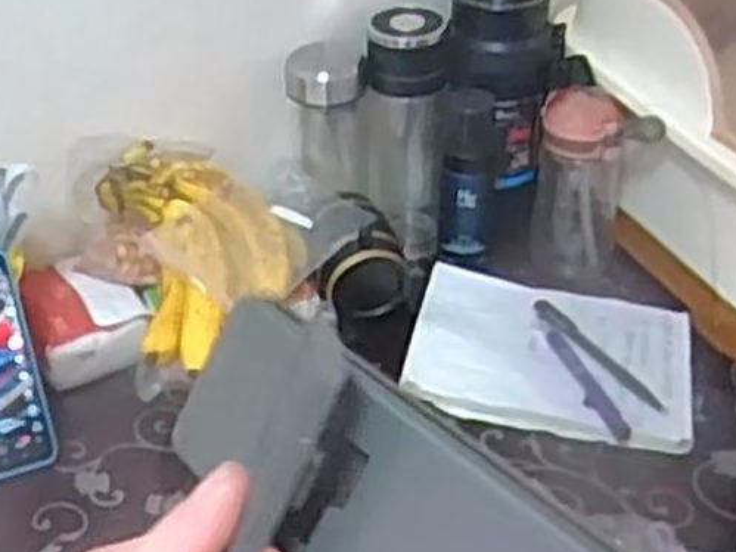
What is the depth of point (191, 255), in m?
0.844
